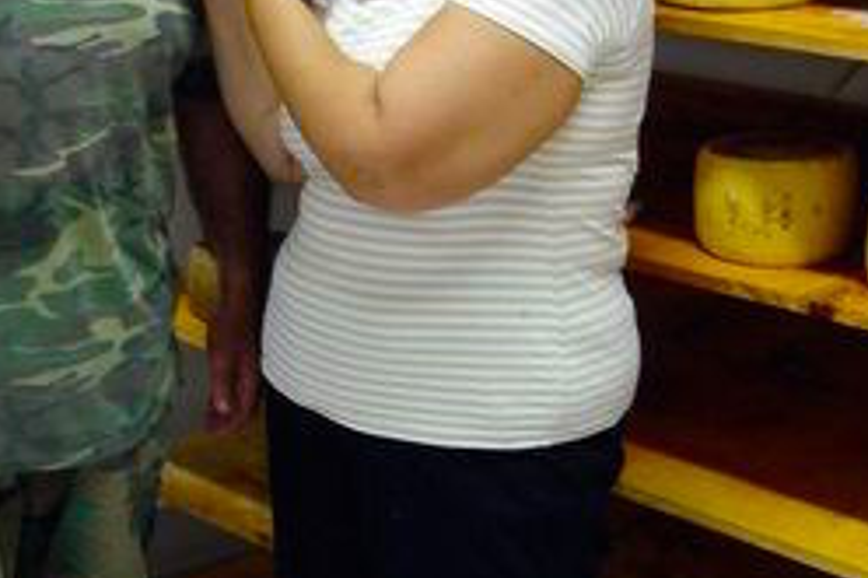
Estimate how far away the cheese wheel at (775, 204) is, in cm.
187.1
